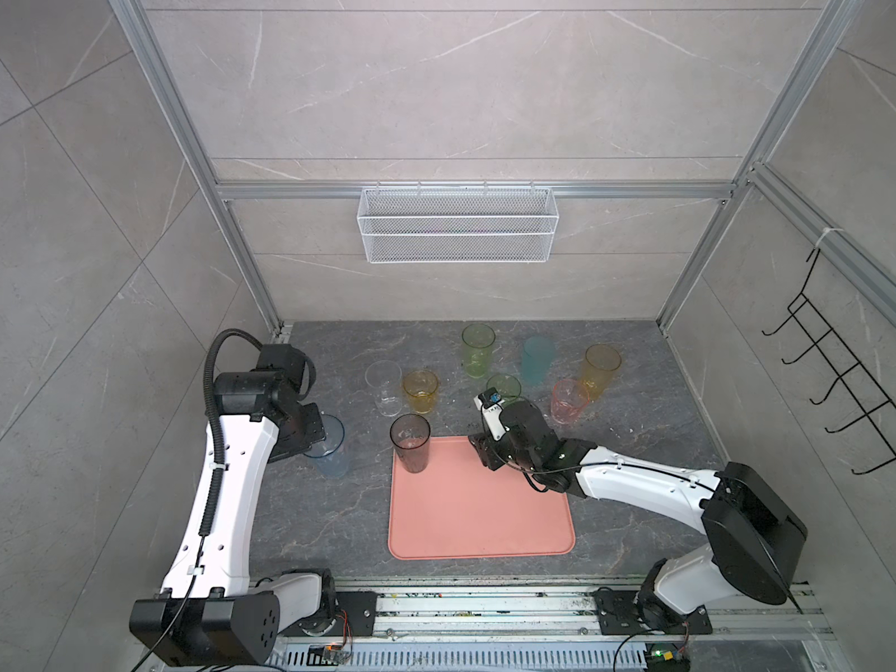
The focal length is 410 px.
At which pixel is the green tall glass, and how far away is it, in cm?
(477, 344), 100.0 cm
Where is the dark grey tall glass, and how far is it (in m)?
(406, 429), 0.841 m
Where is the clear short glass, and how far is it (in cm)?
(383, 377), 110.7 cm
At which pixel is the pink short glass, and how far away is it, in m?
(568, 402), 1.033 m
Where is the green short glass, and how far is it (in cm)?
(508, 387), 100.8 cm
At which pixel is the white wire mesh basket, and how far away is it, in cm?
(449, 234), 90.3 cm
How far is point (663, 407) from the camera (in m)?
1.050
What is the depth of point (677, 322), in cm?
125.3
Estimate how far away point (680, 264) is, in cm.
112.6
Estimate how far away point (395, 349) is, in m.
1.172
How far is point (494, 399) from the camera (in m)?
0.743
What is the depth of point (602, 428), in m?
1.011
